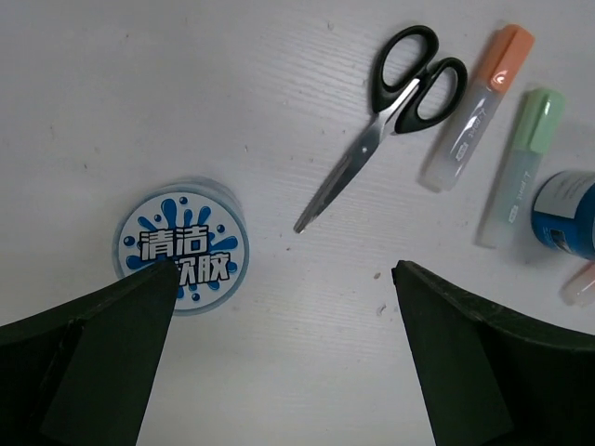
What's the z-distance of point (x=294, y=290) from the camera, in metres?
roughly 0.260 m

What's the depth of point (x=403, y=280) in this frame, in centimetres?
roughly 14.0 cm

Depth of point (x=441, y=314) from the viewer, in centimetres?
roughly 10.4 cm

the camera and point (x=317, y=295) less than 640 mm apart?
yes

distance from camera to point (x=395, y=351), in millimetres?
roughly 285 mm

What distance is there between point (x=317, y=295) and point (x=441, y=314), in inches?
roughly 6.5 in

